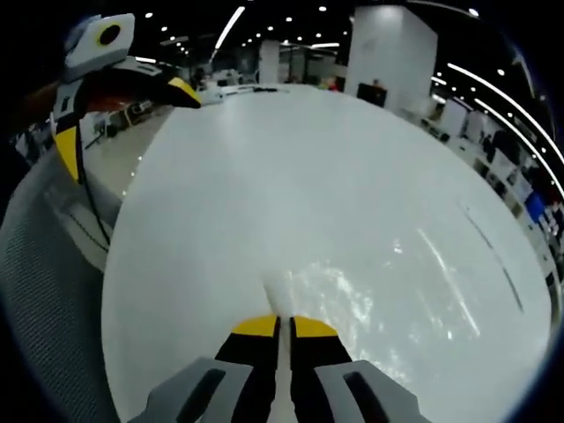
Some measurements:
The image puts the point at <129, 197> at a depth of 21 centimeters.
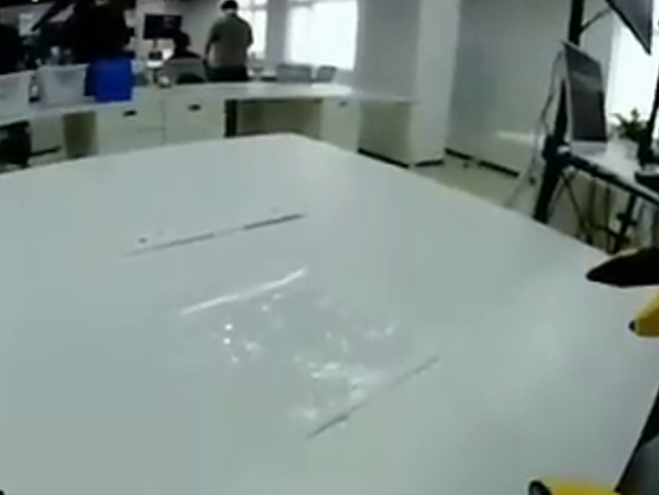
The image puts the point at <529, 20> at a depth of 435 centimeters.
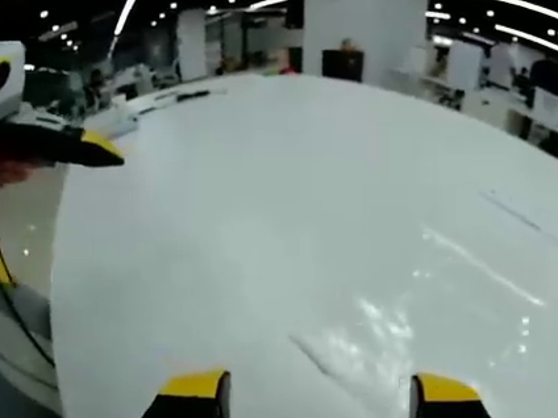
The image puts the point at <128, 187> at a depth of 42 centimeters.
